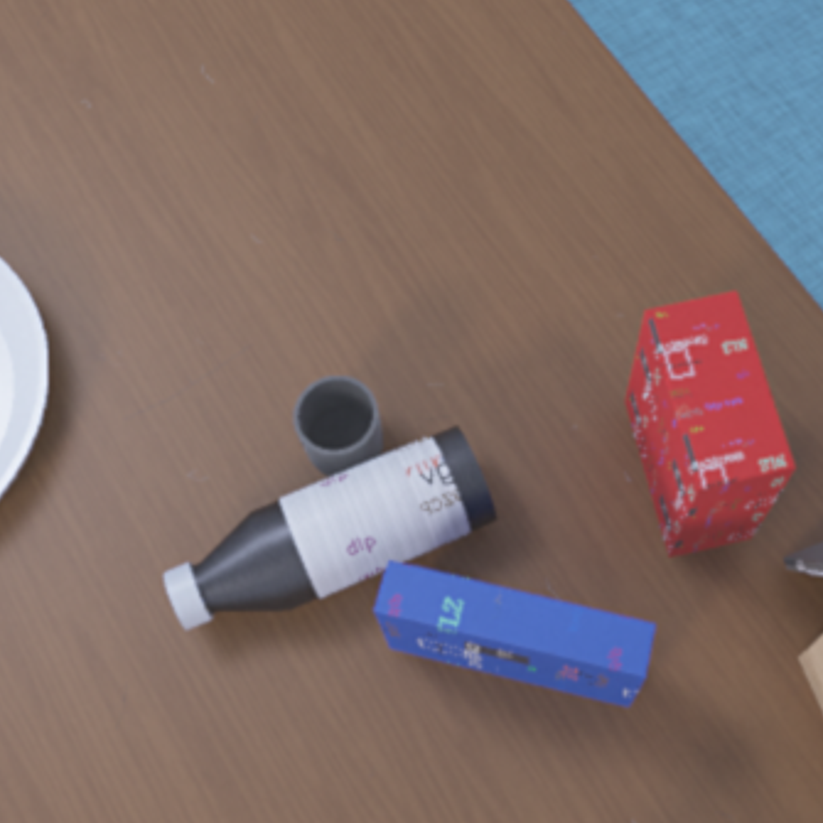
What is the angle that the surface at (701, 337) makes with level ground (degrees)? 0
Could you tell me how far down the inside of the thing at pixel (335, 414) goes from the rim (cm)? 4
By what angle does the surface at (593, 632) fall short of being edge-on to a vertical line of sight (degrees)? 90
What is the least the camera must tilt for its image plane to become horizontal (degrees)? 21
